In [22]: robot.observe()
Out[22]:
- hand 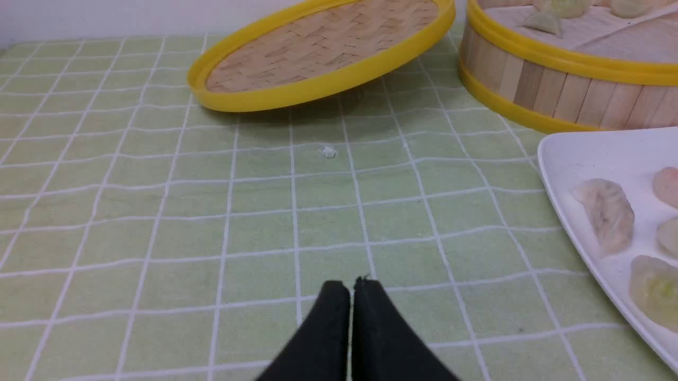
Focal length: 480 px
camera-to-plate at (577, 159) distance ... 0.362 metres
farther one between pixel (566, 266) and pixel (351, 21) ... pixel (351, 21)
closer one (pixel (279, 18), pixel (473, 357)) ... pixel (473, 357)
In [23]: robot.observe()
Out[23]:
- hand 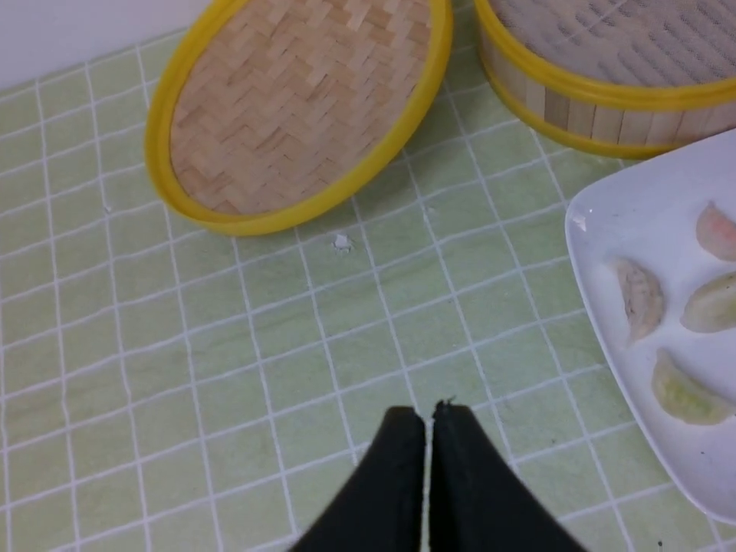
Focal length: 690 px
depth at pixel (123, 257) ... 0.541 metres
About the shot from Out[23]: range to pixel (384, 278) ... 0.485 metres
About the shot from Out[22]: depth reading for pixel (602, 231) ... 0.303 metres
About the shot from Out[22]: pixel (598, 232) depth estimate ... 0.307 metres
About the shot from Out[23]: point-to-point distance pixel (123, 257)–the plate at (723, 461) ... 0.436 metres
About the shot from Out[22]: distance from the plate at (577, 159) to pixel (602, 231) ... 0.078 metres
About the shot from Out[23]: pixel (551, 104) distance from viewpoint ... 0.460 metres
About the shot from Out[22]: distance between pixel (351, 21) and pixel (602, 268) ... 0.355 metres
